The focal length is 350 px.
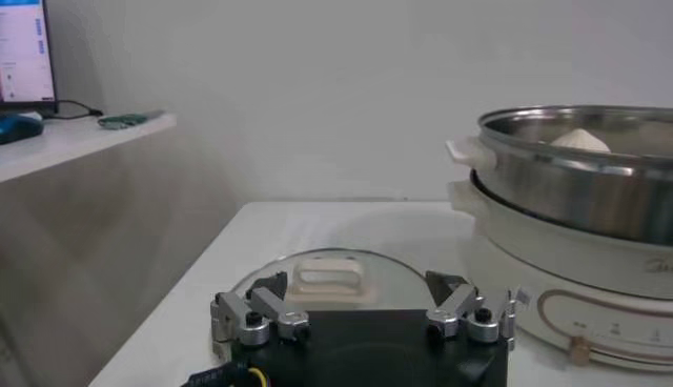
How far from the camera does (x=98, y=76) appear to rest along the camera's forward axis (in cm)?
73.2

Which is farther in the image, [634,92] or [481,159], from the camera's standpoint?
[634,92]

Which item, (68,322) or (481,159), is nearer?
(481,159)

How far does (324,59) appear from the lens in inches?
26.54

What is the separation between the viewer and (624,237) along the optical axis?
0.288 metres

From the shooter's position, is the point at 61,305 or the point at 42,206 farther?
the point at 61,305

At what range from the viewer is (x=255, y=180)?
0.786 metres

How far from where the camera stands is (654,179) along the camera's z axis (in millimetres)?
266

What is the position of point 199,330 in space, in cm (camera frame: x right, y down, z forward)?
(-17.2, 16.3, 41.9)

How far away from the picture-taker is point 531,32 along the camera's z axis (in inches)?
24.37

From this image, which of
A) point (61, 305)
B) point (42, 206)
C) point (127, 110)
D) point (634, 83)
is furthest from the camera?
point (61, 305)

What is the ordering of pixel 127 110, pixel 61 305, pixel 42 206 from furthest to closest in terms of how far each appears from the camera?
pixel 61 305 → pixel 42 206 → pixel 127 110

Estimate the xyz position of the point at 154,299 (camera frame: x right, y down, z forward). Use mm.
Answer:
(-513, 282, 947)

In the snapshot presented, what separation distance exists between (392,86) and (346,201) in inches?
10.35

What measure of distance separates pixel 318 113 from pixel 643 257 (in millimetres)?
568

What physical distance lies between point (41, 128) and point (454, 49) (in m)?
0.683

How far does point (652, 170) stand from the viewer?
266 mm

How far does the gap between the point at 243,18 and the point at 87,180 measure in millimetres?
546

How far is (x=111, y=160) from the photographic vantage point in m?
0.801

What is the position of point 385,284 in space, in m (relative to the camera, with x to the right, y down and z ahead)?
(0.064, 0.123, 0.485)

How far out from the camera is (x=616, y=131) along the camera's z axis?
0.480 m

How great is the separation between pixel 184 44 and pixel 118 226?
0.488 metres

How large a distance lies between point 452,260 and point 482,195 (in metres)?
0.173
